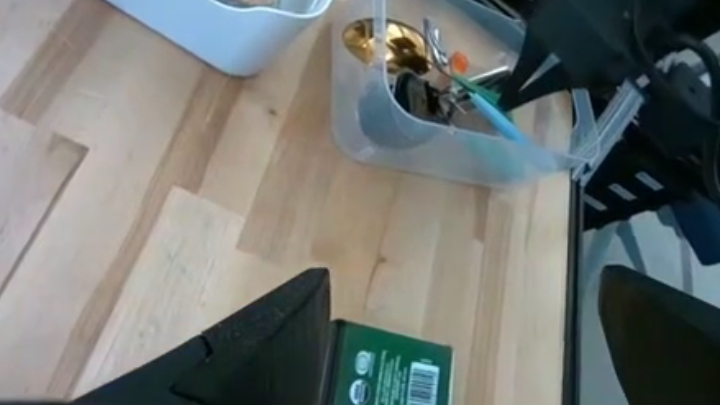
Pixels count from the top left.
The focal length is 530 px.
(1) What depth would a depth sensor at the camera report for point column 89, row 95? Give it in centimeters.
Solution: 29.7
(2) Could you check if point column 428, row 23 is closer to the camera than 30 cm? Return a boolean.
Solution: false
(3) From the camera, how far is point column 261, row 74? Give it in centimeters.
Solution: 35.6
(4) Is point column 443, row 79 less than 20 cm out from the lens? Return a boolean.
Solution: false
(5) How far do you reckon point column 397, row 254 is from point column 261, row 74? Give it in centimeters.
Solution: 15.0
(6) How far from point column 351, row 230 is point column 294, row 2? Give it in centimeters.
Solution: 16.6
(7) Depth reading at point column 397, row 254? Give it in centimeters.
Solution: 36.5
